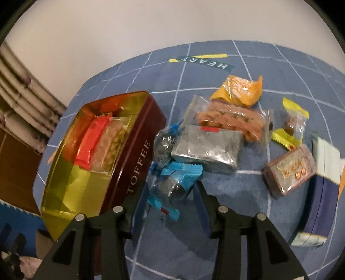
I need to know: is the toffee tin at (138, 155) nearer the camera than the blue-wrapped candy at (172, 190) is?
No.

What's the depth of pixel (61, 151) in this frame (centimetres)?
Approx. 18.8 centimetres.

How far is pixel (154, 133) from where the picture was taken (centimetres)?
Approx. 15.6 centimetres.

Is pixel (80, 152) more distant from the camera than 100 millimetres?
Yes.

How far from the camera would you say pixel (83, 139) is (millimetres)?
Approx. 216 millimetres.

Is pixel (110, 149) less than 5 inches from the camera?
No.

